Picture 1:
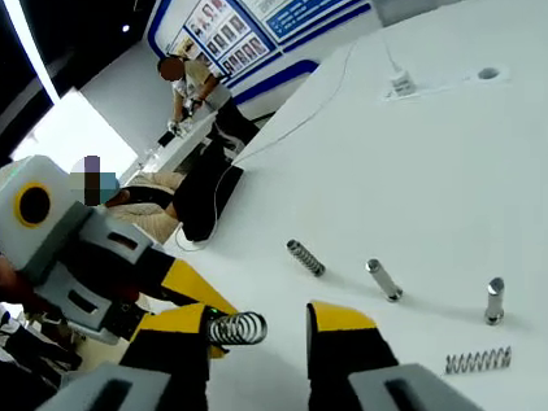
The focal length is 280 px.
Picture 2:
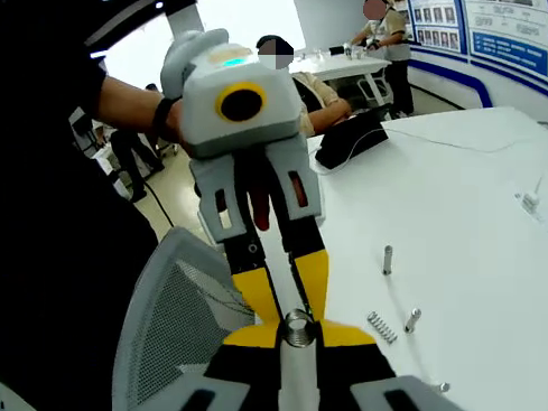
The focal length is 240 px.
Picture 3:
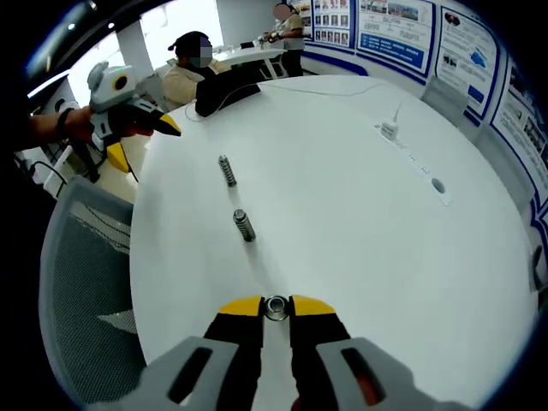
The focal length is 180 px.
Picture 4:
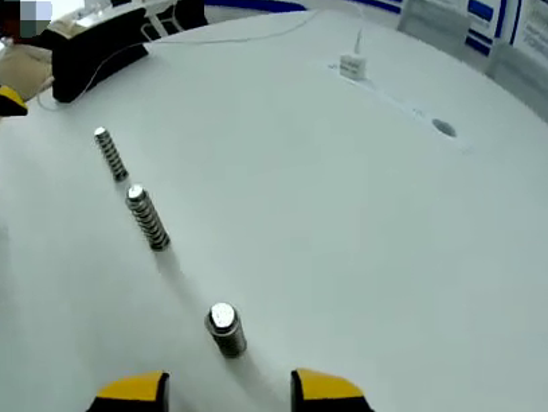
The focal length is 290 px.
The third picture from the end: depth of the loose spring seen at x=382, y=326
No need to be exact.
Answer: 264 mm
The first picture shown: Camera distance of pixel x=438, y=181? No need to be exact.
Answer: 275 mm
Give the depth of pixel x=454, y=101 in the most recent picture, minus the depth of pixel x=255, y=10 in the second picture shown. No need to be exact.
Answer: -2730 mm
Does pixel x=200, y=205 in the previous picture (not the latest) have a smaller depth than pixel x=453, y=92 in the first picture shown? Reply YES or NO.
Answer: YES
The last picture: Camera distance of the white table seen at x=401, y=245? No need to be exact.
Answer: 210 mm
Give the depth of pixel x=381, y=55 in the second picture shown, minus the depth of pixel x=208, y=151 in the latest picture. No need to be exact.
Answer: 1554 mm
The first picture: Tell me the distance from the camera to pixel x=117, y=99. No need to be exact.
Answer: 3797 mm
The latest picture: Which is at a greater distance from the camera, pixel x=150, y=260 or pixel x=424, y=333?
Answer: pixel x=150, y=260
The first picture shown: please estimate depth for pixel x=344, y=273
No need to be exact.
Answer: 286 mm
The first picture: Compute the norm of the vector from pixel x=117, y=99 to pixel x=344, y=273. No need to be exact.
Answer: 4793 mm
